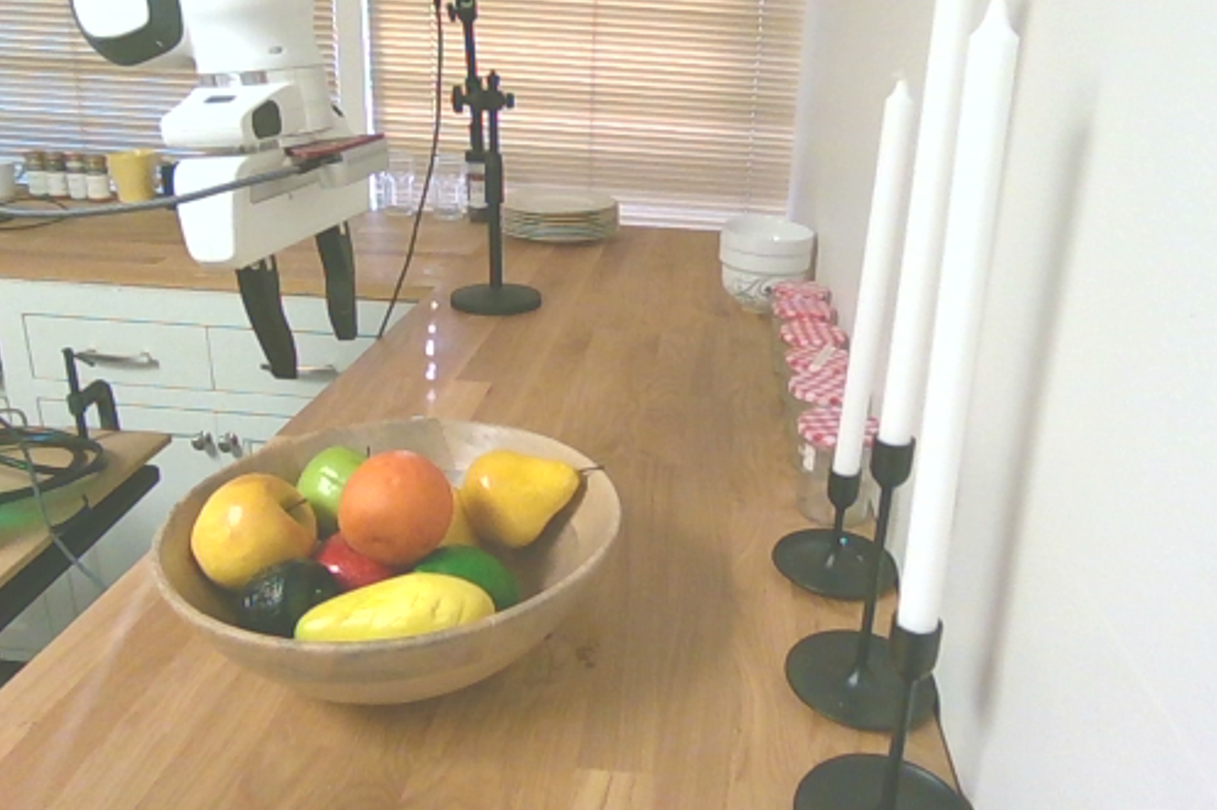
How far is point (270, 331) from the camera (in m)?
0.697
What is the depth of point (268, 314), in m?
0.690
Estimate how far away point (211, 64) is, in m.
0.652
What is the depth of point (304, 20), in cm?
66.9
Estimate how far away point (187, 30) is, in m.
0.654
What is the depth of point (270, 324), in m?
0.694
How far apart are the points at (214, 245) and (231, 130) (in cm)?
7.6
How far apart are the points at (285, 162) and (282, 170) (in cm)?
0.6
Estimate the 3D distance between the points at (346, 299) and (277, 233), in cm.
11.5
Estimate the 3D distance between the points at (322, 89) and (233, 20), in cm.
7.1
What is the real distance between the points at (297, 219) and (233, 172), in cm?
8.3
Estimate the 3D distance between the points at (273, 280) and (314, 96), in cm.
13.3
